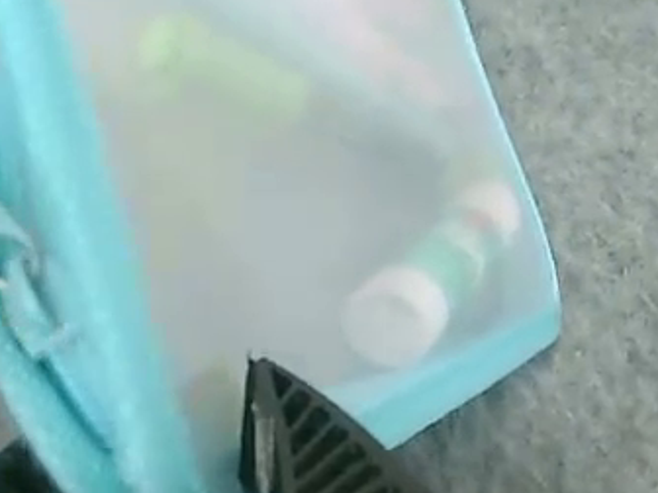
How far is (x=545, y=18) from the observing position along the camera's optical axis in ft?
1.003

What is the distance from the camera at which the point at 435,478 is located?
242 millimetres

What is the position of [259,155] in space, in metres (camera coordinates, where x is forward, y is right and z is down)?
(0.238, -0.019, -0.025)

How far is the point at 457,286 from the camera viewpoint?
0.247 m

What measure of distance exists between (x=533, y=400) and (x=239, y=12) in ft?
0.452

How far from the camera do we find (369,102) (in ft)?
0.848

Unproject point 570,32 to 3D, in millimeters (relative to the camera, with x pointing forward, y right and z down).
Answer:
(307, 81, -72)

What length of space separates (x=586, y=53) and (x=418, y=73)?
0.225 ft

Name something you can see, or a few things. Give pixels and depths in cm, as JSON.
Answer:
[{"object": "white cap", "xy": [392, 317], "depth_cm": 23.6}]

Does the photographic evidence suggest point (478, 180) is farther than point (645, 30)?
No

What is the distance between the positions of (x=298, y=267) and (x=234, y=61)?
6.0 centimetres

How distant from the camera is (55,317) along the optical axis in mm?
107

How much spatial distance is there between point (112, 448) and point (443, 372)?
140mm

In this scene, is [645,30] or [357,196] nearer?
[357,196]

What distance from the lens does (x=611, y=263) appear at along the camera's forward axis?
0.280 m

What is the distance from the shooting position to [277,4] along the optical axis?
0.254 metres

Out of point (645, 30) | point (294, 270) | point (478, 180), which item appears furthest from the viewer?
point (645, 30)

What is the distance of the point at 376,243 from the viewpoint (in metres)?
0.244
